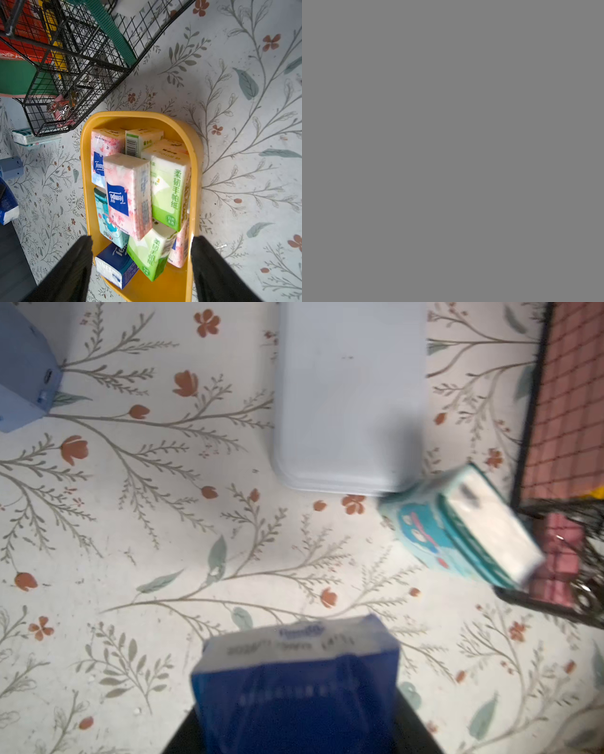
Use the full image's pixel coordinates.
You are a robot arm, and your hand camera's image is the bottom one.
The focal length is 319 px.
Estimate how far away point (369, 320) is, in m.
0.187
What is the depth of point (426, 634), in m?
0.209
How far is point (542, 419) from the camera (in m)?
0.217
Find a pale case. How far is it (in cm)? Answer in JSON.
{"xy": [351, 363], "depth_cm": 18.3}
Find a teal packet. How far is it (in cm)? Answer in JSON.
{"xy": [457, 527], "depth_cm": 14.2}
